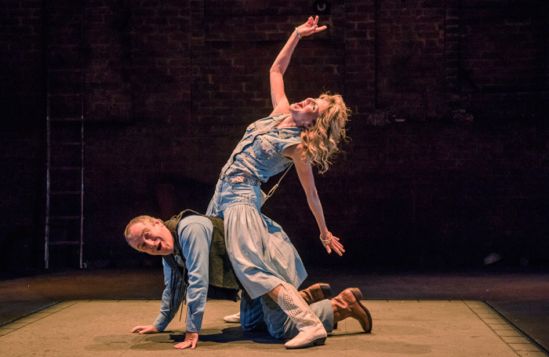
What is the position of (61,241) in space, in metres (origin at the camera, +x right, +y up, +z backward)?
(-2.78, -0.82, -8.61)

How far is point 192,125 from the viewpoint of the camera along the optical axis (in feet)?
28.1

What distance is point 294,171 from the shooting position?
8539 mm

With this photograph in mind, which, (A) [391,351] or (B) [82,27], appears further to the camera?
(B) [82,27]

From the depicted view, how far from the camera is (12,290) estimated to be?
6309 millimetres

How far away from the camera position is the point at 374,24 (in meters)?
8.38

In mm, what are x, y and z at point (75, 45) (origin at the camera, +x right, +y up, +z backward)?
(-2594, 1729, -8602)

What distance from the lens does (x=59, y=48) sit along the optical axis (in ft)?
28.2

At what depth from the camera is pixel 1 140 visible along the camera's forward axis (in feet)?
28.3

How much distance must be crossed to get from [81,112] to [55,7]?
1.42 metres

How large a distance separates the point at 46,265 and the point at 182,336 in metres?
5.15

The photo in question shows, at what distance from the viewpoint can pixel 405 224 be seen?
332 inches

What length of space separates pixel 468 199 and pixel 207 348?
5674 mm

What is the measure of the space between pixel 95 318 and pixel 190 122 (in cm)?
436

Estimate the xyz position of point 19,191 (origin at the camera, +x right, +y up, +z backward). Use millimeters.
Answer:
(-3346, -164, -8641)

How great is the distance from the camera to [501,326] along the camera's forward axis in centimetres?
422

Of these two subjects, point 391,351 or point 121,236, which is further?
point 121,236

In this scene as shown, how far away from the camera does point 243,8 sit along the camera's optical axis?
8445mm

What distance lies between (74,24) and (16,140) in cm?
169

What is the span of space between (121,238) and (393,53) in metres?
4.24
